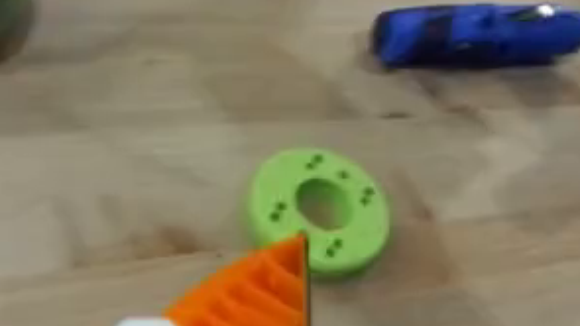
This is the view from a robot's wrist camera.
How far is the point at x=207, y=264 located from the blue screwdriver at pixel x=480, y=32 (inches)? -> Looks like 12 inches.
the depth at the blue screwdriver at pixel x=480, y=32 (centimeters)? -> Approximately 56 centimeters.
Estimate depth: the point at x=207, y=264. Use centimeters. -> That's 40 centimeters.
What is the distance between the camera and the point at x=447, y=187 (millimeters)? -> Its depth is about 502 millimeters.
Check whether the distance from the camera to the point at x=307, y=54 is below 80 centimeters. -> Yes
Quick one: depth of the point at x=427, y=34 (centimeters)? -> 55 centimeters.
